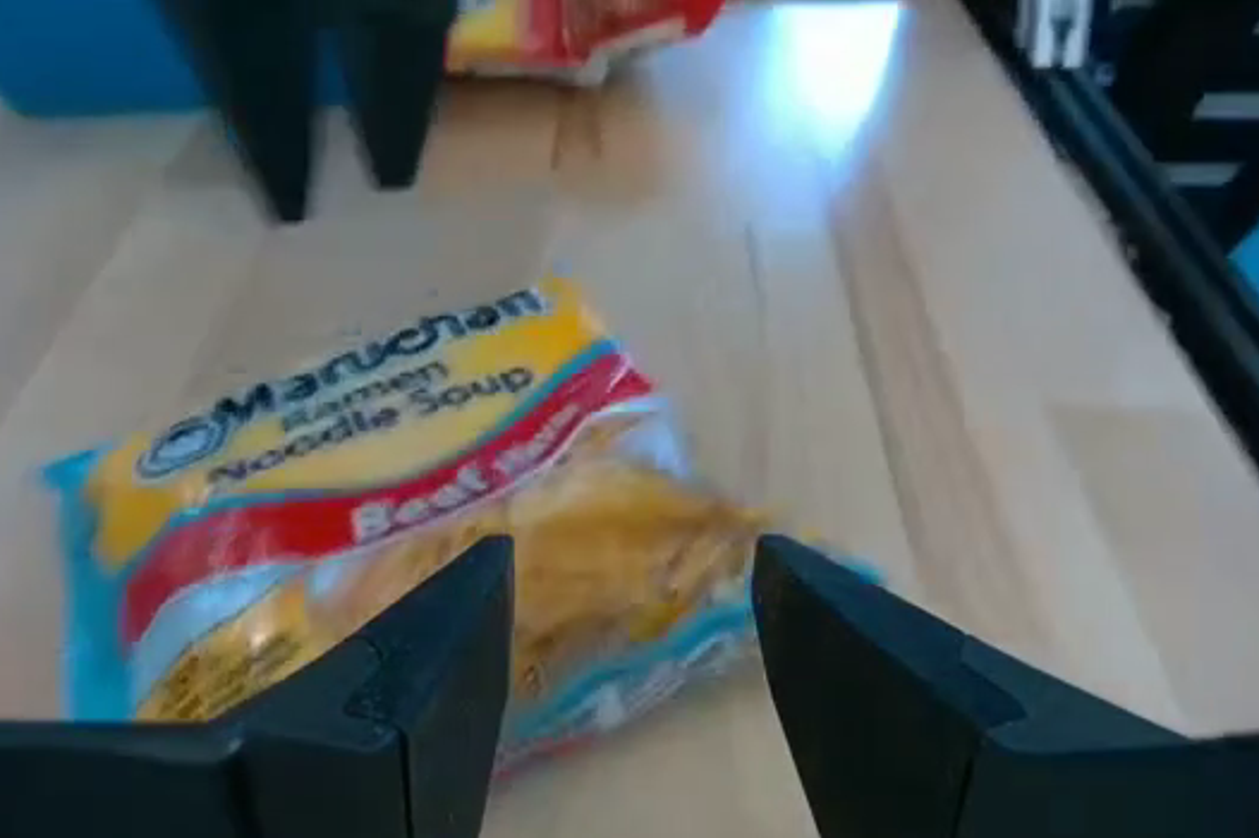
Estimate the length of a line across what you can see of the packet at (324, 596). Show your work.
Real size ~ 13.1 cm
Endpoints: (69, 694), (686, 458)
Apparent size = sqrt((686 - 69)**2 + (694 - 458)**2) = 661 px
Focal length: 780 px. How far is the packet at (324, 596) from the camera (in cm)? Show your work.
Depth = focal length * real size / apparent size = 780 * 13.1 / 661 = 15.5 cm
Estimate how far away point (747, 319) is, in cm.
23.3
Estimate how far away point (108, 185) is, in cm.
28.3
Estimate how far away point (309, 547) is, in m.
0.149
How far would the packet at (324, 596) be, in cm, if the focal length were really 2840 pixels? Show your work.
Depth = focal length * real size / apparent size = 2840 * 13.1 / 661 = 56.3 cm
